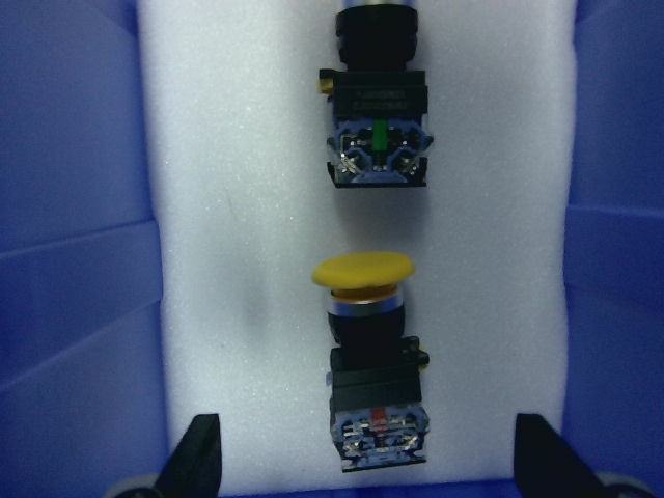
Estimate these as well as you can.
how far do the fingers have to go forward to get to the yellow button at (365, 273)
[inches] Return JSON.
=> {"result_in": 1.1}
